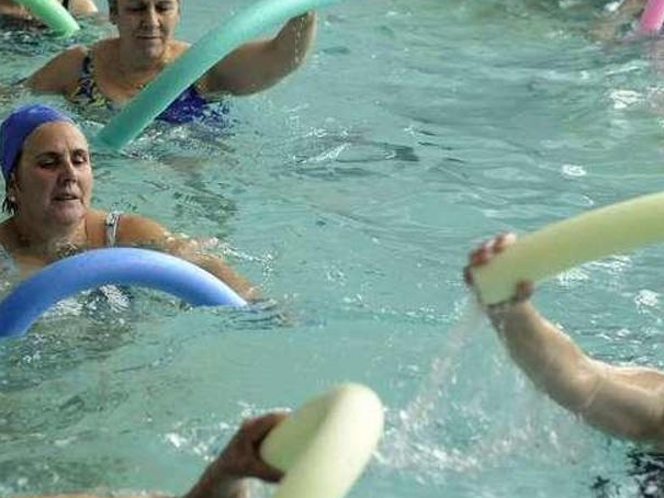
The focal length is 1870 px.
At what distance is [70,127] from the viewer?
7.59m

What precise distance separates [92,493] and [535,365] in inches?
52.3

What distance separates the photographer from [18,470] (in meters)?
6.43

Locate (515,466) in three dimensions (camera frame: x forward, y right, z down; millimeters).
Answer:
(6396, 627, 745)

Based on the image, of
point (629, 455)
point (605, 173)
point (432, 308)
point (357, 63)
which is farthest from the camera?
point (357, 63)

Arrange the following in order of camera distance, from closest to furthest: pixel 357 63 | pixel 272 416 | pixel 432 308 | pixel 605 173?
pixel 272 416, pixel 432 308, pixel 605 173, pixel 357 63

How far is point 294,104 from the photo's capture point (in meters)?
11.3

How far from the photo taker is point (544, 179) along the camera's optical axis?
1003cm

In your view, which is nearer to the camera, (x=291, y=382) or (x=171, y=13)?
(x=291, y=382)

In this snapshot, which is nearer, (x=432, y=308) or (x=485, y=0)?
(x=432, y=308)

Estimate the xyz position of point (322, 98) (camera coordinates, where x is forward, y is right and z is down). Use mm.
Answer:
(11519, -61, -929)

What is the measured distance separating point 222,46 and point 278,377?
201cm

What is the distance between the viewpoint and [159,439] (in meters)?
6.69

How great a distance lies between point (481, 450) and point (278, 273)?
2.14m

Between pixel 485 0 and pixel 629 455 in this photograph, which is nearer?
pixel 629 455

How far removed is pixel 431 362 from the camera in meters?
7.51

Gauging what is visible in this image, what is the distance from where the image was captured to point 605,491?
589 cm

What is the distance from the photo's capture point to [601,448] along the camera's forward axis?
6002mm

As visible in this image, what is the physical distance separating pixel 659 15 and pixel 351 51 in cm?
207

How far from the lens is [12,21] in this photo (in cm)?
1300

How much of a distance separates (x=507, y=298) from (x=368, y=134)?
5674 mm

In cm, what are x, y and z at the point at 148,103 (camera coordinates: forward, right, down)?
(900, -88, -70)

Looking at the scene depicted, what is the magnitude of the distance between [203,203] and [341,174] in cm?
96
